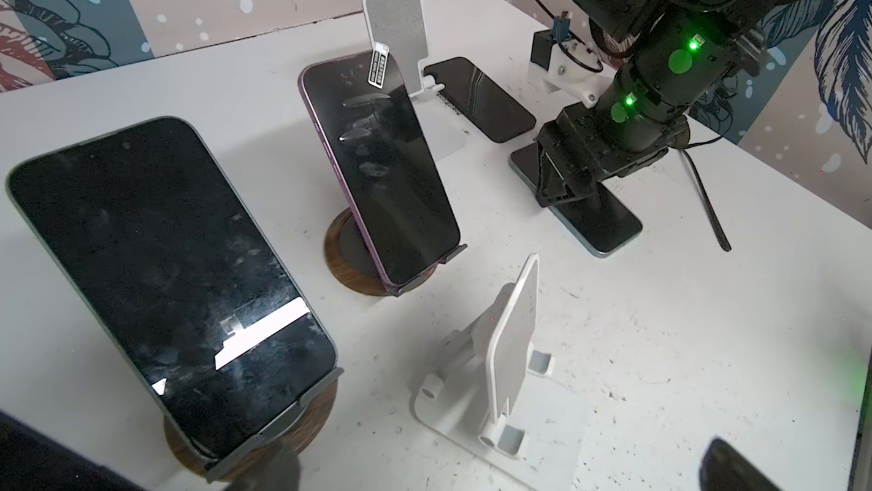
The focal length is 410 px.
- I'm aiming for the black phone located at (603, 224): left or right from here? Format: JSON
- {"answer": "right"}
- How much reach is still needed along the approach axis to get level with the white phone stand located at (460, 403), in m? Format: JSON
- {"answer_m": 0.136}
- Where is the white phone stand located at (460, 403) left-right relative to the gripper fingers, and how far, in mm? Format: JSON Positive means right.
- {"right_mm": -22}
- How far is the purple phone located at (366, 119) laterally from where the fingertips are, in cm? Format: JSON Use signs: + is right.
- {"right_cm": -8.4}
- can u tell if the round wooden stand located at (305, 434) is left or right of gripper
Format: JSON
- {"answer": "left"}
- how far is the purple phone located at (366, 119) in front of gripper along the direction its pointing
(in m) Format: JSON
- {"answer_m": 0.216}
